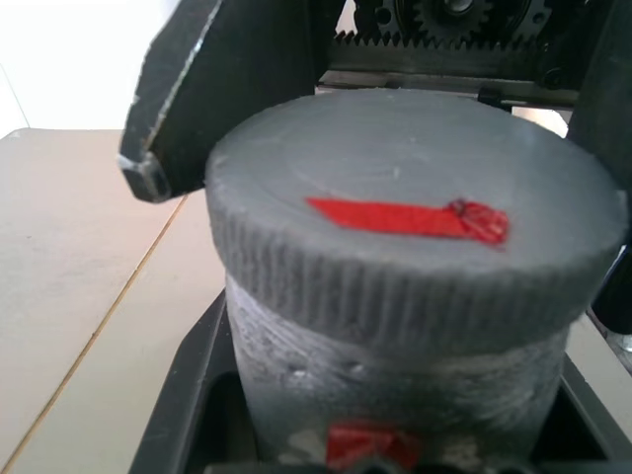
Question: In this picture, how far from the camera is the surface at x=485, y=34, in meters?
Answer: 0.084 m.

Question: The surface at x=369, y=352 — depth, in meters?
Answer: 0.051 m.

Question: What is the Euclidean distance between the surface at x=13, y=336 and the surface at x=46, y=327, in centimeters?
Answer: 2.4 cm.

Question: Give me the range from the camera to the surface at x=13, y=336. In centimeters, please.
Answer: 30.2 cm.

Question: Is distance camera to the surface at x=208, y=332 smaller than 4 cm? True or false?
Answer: False.

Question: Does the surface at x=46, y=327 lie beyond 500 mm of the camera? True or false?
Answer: False.

